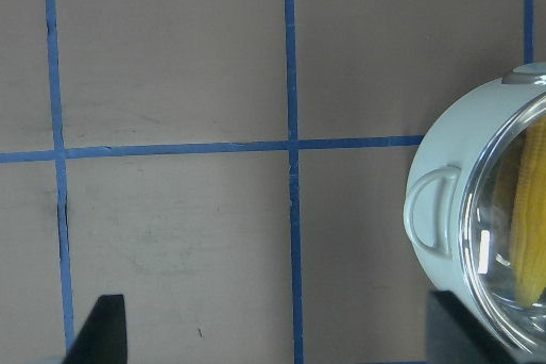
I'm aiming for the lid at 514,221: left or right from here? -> right
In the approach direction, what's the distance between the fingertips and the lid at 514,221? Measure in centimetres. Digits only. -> 27.9
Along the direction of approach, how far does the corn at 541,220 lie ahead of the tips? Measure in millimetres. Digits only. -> 261
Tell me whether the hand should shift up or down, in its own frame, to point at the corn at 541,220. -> down
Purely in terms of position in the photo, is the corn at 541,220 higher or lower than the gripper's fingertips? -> higher
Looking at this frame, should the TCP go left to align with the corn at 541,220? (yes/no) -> no
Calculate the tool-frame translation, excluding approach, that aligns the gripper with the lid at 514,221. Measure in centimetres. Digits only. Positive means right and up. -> 24.3, -5.8
